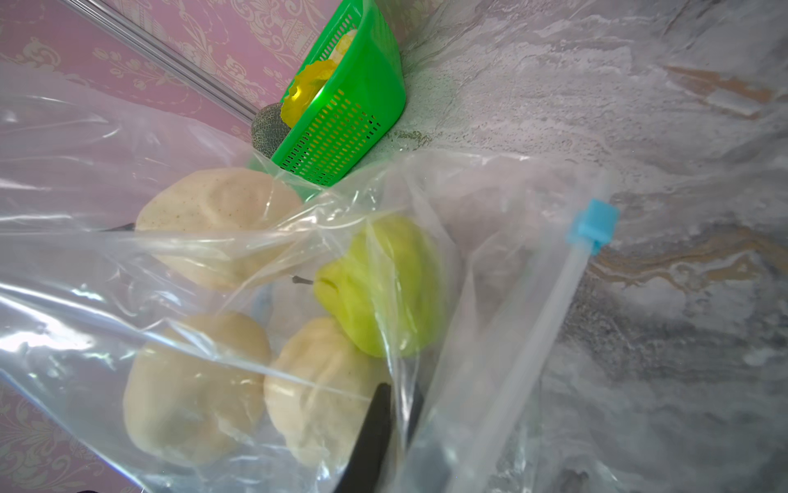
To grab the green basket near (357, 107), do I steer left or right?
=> left
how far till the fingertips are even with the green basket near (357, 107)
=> 0.288 m
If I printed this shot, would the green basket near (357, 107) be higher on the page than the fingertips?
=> yes
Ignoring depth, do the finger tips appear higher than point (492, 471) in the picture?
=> yes
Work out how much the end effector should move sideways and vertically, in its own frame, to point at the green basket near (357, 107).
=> 0.046 m to the left, then 0.075 m up
